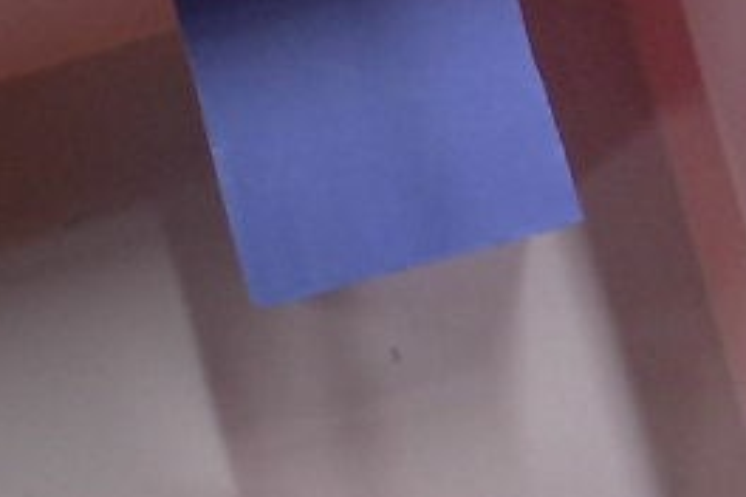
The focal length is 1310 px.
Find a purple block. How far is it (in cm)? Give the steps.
Location: (371, 88)
Opposite edges: (211, 150), (532, 58)
Span in pixels = √((532 - 211)² + (150 - 58)²) = 334 px
Physical span ≈ 5.9 cm
Distance = focal length · physical span / span in pixels = 1310 · 5.9 / 334 = 23.1 cm
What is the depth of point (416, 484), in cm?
29.4
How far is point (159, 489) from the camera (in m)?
0.298
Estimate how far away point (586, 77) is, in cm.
29.0
